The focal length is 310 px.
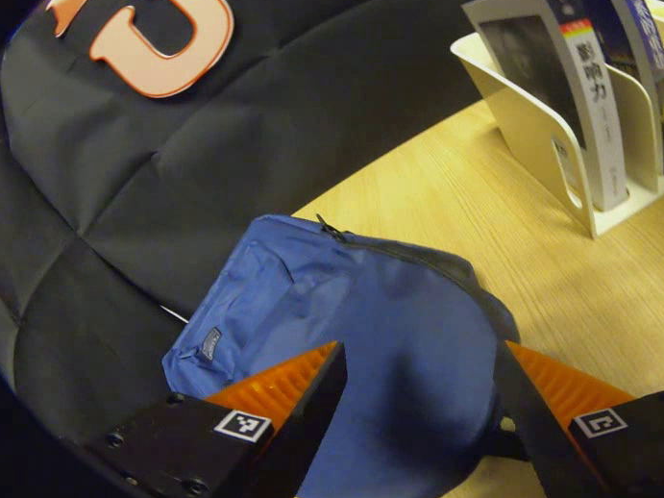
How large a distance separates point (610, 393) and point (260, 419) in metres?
0.119

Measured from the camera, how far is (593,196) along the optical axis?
0.208 metres

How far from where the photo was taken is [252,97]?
50.7 centimetres

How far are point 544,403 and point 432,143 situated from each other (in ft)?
1.808

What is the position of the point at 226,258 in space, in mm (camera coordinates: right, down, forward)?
(-273, 30, 758)

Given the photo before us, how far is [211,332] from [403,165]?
1.489ft

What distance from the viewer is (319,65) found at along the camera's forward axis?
1.512ft

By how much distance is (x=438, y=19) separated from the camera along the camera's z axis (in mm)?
374

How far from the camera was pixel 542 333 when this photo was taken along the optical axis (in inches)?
8.30

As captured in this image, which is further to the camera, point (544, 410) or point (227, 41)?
point (227, 41)

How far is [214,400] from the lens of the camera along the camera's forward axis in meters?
0.100

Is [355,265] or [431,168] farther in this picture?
[431,168]

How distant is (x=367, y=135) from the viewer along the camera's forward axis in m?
0.587

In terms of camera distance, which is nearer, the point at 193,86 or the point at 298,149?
the point at 193,86

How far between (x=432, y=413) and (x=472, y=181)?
35.0 cm

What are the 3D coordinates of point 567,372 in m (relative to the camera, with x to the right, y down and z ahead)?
(0.089, 0.061, 0.088)

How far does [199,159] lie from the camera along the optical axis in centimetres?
60.3
